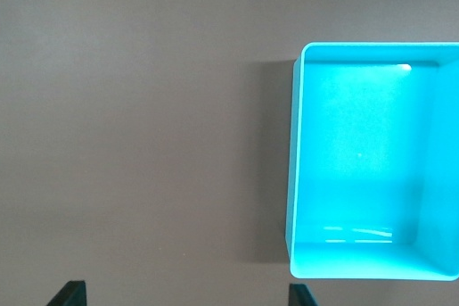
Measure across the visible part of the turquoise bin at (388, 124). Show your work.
True size ≈ 32.1 cm
Opposite edges: (384, 277), (395, 43)
Size in the image = √((395 - 384)² + (277 - 43)²) = 234 px
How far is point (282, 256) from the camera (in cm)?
59.0
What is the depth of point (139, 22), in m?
0.525
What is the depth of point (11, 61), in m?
0.543
